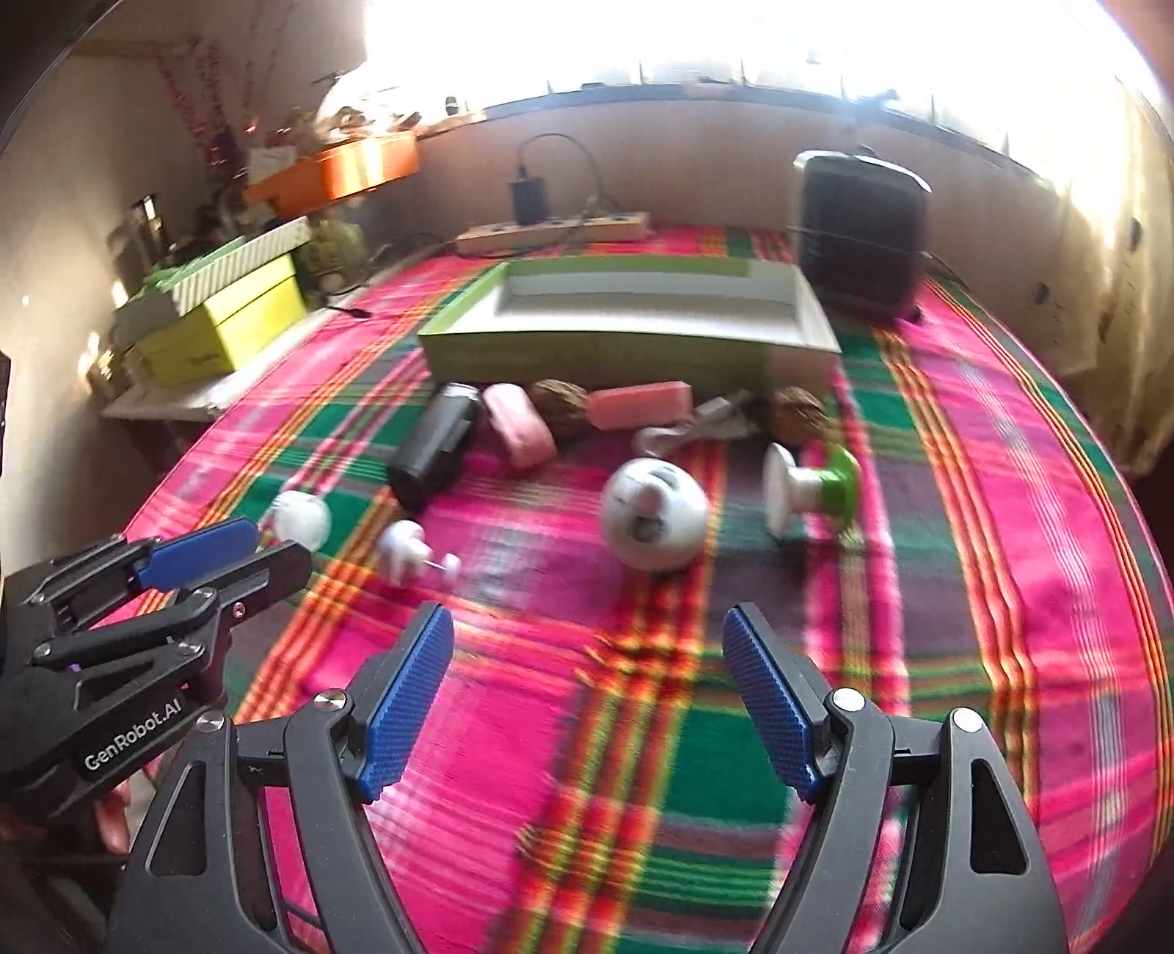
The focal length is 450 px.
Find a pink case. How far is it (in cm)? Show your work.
Location: (517, 425)
Opposite edges: (497, 435), (538, 414)
Span in the image = sqrt((538 - 497)**2 + (435 - 414)**2) = 46 px
True span ~ 2.1 cm
Distance from the camera = focal length * true span / span in the image = 450 * 2.1 / 46 = 20.5 cm
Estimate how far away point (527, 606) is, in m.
0.16
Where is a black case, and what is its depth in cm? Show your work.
Location: (434, 448)
Opposite edges: (410, 430), (461, 463)
Span in the image = sqrt((461 - 410)**2 + (463 - 430)**2) = 61 px
True span ~ 2.8 cm
Distance from the camera = focal length * true span / span in the image = 450 * 2.8 / 61 = 20.7 cm
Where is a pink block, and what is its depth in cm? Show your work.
Location: (638, 404)
Opposite edges: (585, 414), (691, 400)
Span in the image = sqrt((691 - 585)**2 + (414 - 400)**2) = 107 px
True span ~ 5.0 cm
Distance from the camera = focal length * true span / span in the image = 450 * 5.0 / 107 = 21.0 cm
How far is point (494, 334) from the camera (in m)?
0.24
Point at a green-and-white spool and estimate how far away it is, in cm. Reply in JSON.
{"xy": [807, 483], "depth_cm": 14.8}
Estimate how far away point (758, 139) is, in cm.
43.1
